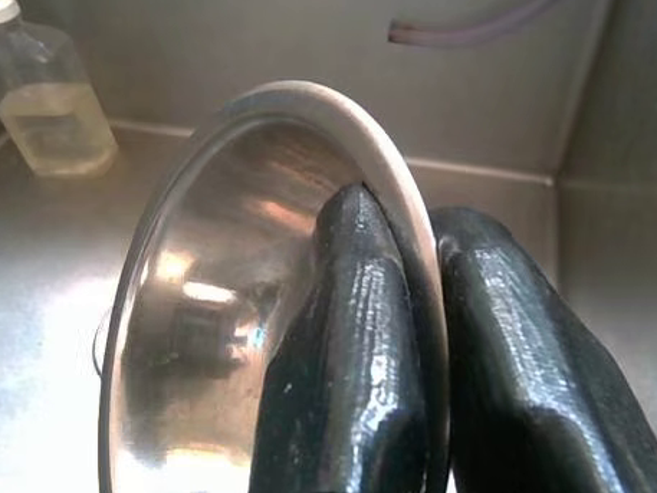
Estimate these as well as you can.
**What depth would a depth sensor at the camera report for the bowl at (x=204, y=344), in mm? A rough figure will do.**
172 millimetres

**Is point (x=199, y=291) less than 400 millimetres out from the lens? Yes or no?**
yes

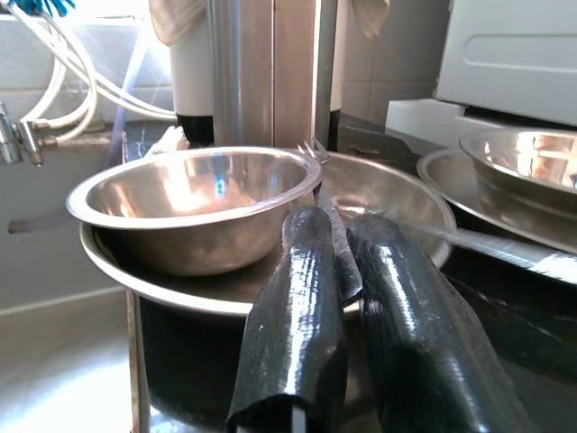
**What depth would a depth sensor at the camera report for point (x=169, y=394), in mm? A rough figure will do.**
125 millimetres

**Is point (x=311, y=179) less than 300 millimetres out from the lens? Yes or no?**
yes

